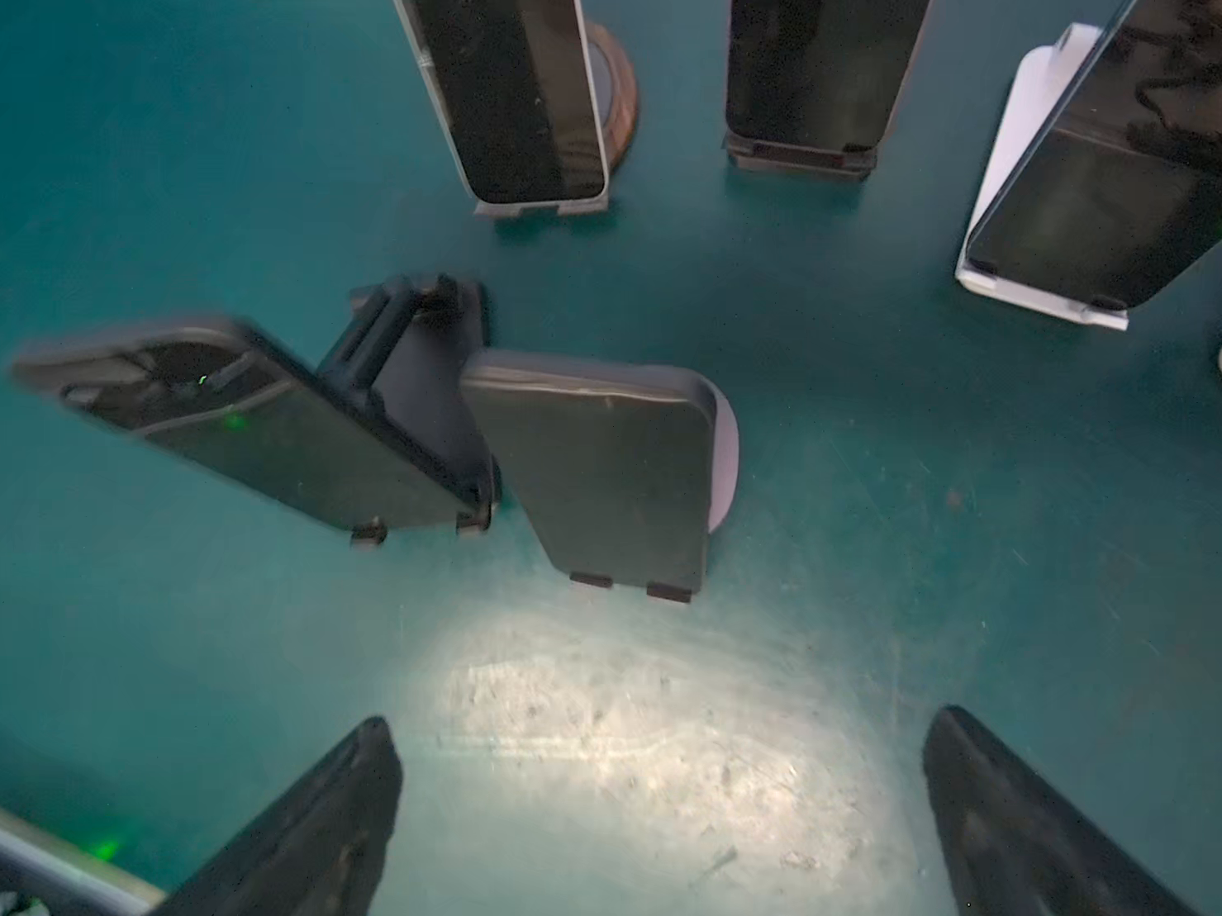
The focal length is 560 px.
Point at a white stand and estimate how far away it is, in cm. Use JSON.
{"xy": [1046, 71], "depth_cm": 24.7}
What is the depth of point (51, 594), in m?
0.313
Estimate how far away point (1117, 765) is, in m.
0.230
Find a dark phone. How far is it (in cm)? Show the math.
Pixel: (820, 26)
Opposite edges: (729, 53), (908, 63)
Apparent size = √((908 − 729)² + (63 − 53)²) = 179 px
Actual size ≈ 6.8 cm
Distance from the camera = focal length × actual size ÷ apparent size = 560 × 6.8 ÷ 179 = 21.3 cm
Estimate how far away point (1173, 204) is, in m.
0.186
